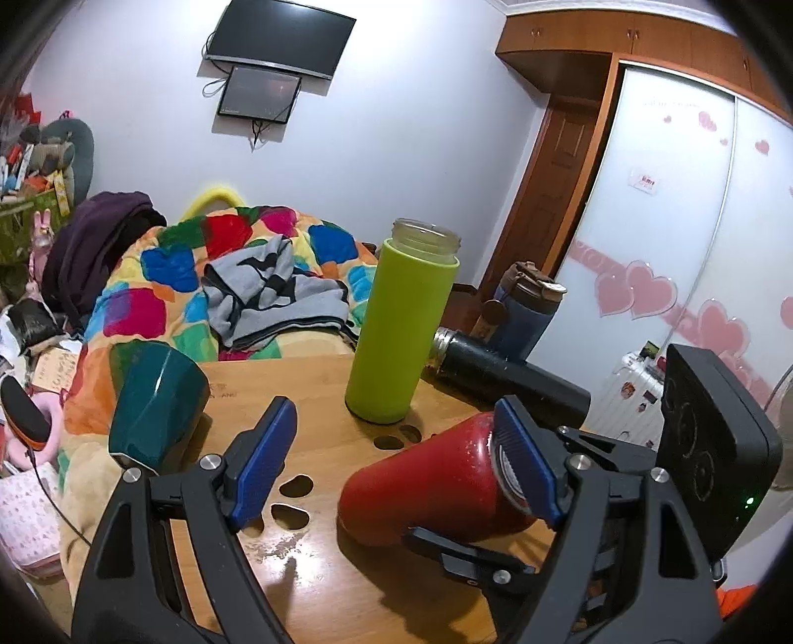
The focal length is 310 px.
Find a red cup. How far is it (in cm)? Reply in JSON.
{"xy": [452, 486], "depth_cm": 11.4}
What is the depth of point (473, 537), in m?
0.108
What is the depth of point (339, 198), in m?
1.788
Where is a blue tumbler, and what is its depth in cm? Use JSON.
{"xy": [530, 296], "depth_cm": 32.9}
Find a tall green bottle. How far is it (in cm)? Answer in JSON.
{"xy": [417, 267], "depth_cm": 21.1}
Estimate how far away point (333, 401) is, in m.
0.292
